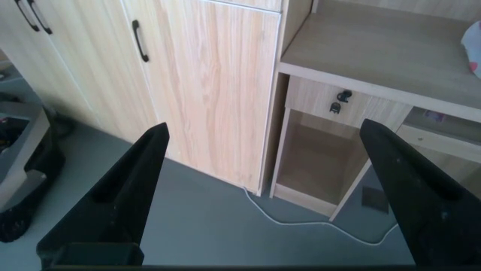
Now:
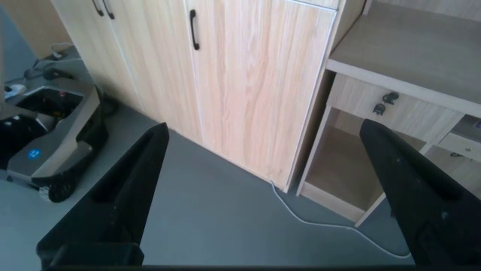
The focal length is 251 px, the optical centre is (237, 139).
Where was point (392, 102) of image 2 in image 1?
[346, 100]
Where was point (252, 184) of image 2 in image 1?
[225, 191]
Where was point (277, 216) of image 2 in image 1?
[253, 221]
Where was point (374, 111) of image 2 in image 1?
[331, 109]
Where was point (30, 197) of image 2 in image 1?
out of view
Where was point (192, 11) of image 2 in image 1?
[135, 22]
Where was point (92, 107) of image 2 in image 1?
[42, 130]
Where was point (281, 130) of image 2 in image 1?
[245, 136]
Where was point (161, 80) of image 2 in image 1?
[115, 95]
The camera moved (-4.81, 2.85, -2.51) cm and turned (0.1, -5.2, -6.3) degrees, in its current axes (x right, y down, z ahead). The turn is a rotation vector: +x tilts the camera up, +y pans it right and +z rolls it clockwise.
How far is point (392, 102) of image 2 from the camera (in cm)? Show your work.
Match in image 1: (346, 100)
Lens distortion: small
Without the rotation = (346, 100) rotated by (-0.1, 5.2, 6.3) degrees = (378, 113)
Shift in x = 378 − 392 = -14 px
Pixels from centre = 378 − 237 = 141 px
Depth = (focal length × move right − pixels from centre × move ahead) ÷ shift = (251 × (-4.81) − 141 × (-2.51)) ÷ (-14) = (-1207.31 − (-353.91)) ÷ (-14) = -853.4 ÷ (-14) = 61.0 cm
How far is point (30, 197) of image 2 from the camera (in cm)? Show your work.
Match in image 1: out of view, so can't triangulate
Estimated depth ≈ 107.3 cm
